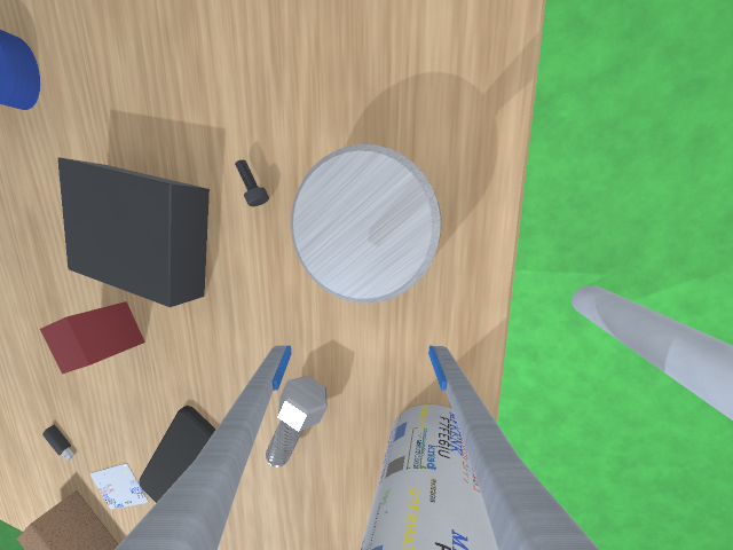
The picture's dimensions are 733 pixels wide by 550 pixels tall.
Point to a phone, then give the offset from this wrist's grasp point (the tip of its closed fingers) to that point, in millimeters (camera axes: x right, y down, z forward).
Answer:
(175, 452), offset (-189, 144, 145)

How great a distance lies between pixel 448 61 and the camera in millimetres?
145

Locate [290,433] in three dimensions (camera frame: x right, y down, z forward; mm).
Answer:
(-57, 118, 198)

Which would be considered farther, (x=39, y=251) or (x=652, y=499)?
(x=652, y=499)

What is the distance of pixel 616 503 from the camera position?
866 millimetres

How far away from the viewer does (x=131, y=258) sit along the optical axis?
0.199 m

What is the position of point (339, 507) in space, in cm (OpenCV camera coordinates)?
(-2.3, 20.2, 23.2)

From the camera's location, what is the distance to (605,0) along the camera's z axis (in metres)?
0.643

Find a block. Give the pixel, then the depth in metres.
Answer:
(92, 336), 0.227 metres

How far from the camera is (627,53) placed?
0.650m

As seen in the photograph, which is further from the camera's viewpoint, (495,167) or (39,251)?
(39,251)

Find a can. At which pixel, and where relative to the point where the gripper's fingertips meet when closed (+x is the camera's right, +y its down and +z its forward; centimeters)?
[365,224], offset (0.2, -6.1, 1.6)

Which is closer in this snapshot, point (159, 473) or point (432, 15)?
point (432, 15)

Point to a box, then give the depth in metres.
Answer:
(135, 230), 0.192 metres

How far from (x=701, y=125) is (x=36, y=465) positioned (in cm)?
144.5

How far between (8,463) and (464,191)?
2.401ft

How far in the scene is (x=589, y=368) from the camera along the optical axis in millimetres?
811

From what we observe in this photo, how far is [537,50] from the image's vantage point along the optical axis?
0.439 ft

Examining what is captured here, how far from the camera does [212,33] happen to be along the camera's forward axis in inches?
7.06

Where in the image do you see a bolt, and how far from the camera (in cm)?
(297, 413), 18.3 cm

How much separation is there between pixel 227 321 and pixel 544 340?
920 mm

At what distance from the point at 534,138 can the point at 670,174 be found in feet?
1.096
